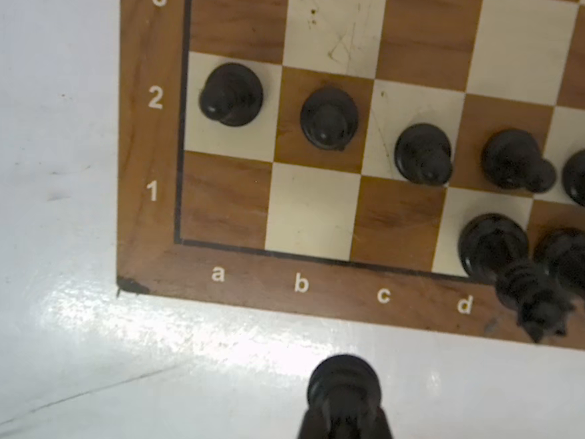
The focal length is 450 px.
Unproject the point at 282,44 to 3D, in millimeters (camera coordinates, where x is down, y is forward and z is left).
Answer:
(-45, 119, 2)

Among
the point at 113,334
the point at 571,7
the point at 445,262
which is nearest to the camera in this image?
the point at 571,7

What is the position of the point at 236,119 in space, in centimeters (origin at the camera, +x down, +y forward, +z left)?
(-2.6, 12.1, 1.5)

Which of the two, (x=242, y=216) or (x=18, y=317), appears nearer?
(x=242, y=216)

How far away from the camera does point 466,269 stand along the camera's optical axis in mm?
129

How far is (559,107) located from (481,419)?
112 mm

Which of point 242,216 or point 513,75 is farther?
point 242,216

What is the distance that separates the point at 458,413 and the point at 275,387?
0.225ft

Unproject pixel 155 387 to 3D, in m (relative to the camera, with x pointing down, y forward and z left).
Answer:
(0.056, 0.177, 0.049)

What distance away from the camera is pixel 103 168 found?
0.15 m

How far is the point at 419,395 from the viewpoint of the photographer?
0.548ft

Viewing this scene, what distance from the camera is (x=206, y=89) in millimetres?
119

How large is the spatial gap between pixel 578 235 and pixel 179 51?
0.12m

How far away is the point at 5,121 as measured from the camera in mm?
151

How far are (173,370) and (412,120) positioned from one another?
0.393ft

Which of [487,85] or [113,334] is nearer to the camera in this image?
[487,85]

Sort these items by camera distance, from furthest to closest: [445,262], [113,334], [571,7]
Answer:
1. [113,334]
2. [445,262]
3. [571,7]

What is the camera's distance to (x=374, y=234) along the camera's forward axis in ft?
0.43

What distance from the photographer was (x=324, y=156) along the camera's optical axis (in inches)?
5.00

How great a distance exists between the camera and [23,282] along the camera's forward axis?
169mm

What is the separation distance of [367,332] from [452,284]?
0.04 meters

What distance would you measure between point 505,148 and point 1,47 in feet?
0.50

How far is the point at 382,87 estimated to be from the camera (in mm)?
119
